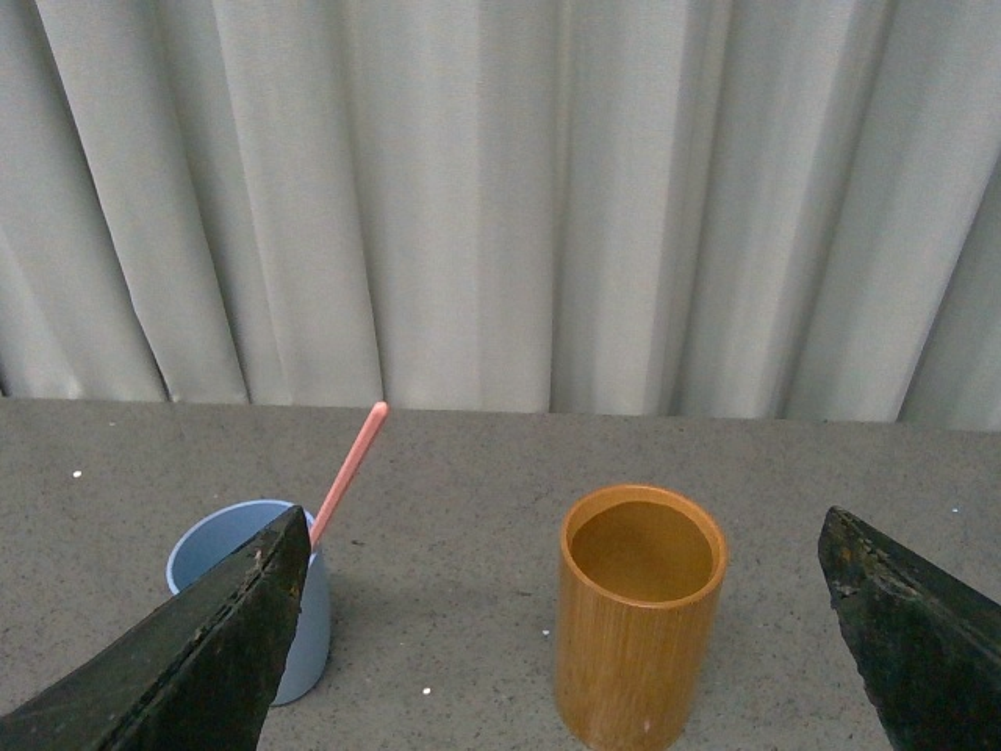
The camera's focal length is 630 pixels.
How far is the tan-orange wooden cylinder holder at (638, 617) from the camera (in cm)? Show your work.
Physical size ≈ 7.5 cm
Opposite edges: (558, 614), (713, 621)
Size in the image = √((713 - 558)² + (621 - 614)²) = 155 px
Distance = focal length · physical size / size in the image = 630 · 7.5 / 155 = 30.5 cm
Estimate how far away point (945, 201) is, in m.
0.513
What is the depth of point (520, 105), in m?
0.488
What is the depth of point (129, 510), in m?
0.514
